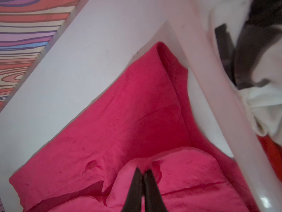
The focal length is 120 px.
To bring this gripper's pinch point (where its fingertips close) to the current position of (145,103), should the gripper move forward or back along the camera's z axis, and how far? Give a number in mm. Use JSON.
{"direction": "forward", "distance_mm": 103}

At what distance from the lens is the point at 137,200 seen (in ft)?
0.205

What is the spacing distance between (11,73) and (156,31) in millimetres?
424

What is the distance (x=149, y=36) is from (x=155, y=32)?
12 mm

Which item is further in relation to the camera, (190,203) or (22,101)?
(22,101)

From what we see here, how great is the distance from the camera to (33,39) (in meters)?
0.285

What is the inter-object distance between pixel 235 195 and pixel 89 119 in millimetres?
268

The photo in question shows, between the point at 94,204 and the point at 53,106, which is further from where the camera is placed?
the point at 53,106

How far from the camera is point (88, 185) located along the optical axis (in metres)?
0.286

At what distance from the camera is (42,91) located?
0.321m

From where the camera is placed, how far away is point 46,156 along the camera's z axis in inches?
13.42

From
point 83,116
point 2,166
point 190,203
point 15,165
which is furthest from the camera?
point 2,166

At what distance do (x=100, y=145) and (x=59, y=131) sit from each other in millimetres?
142

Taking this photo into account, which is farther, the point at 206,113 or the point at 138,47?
the point at 138,47

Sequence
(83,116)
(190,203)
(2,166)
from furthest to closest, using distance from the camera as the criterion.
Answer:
1. (2,166)
2. (83,116)
3. (190,203)

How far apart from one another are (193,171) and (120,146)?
0.132m

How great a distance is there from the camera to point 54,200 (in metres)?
0.355

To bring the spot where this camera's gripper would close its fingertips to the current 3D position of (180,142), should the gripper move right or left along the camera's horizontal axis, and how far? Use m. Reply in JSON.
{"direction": "right", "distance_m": 0.060}

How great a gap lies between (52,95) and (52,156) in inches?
6.20

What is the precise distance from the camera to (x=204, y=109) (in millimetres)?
165

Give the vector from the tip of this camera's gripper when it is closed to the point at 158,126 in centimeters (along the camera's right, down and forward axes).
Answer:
(2.9, -1.8, 9.9)

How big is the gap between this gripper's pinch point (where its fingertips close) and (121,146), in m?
0.141

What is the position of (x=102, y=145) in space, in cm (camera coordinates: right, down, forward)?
(-8.0, 7.5, 24.8)

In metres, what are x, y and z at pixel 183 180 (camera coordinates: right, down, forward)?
(0.067, 0.110, 0.186)

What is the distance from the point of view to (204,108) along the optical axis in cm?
16.4

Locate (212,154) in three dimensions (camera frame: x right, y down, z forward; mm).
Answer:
(102, 64, 167)

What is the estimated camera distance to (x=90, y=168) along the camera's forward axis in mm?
270
